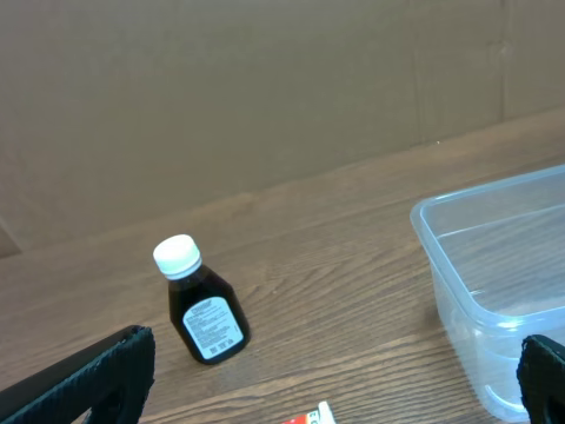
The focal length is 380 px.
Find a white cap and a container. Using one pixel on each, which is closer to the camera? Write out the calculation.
White cap: at (175, 252), depth ≈ 27.6 cm
Container: at (552, 269), depth ≈ 32.8 cm
Depths: 27.6 < 32.8
Closer: white cap
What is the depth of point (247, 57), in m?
0.52
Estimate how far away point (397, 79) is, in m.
0.57
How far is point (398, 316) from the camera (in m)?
0.32
